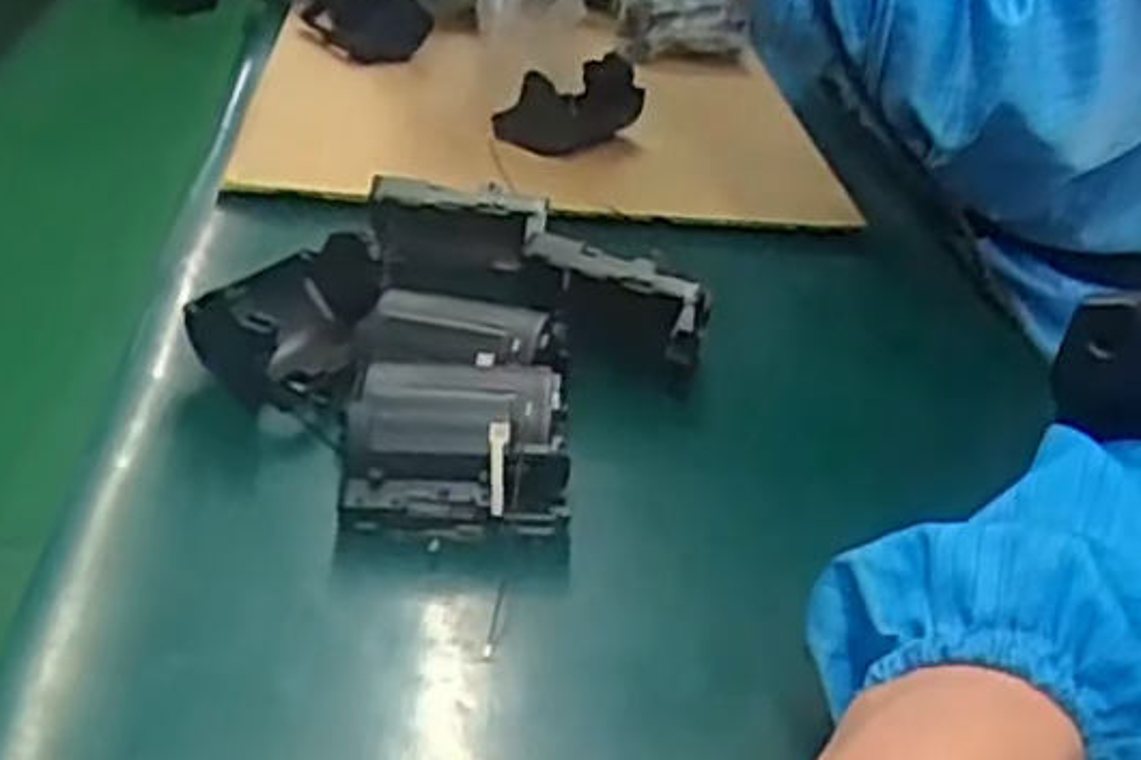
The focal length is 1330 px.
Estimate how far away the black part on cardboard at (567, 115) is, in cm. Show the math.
Opposite edges: (491, 126), (645, 91)
Actual size ~ 8.1 cm
Size in pixels = sqrt((645 - 491)**2 + (126 - 91)**2) = 158 px
Distance from the camera = focal length * actual size / size in pixels = 1330 * 8.1 / 158 = 68.2 cm
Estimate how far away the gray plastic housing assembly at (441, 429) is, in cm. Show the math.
Opposite edges: (450, 296), (450, 538)
Actual size ~ 7.8 cm
Size in pixels = 538 - 296 = 242 px
Distance from the camera = focal length * actual size / size in pixels = 1330 * 7.8 / 242 = 42.9 cm
